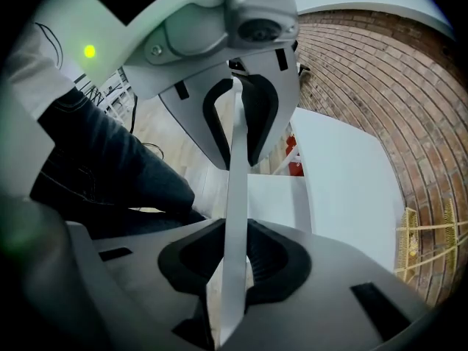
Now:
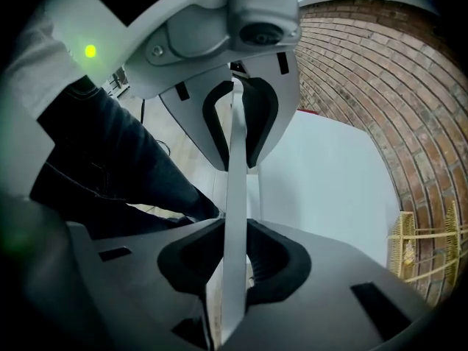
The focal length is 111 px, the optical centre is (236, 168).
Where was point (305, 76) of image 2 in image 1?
[319, 80]
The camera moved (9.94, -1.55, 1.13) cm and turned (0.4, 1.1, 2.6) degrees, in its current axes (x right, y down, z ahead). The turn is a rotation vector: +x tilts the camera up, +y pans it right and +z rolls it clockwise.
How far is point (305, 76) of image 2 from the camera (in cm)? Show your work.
In image 1: (319, 80)
Lens distortion: too large to triangulate
Depth ≈ 78.1 cm
